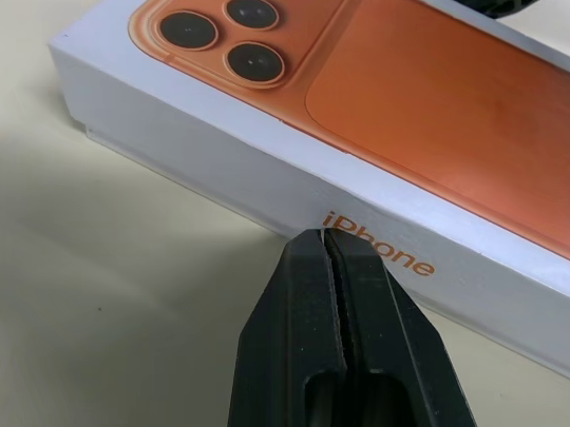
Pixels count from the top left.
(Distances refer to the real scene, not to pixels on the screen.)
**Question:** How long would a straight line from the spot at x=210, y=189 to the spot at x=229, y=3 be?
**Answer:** The distance from the spot at x=210, y=189 to the spot at x=229, y=3 is 4.9 cm.

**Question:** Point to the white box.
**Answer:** x=263, y=178

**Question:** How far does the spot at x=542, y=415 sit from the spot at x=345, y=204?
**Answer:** The spot at x=345, y=204 and the spot at x=542, y=415 sit about 7.4 cm from each other.

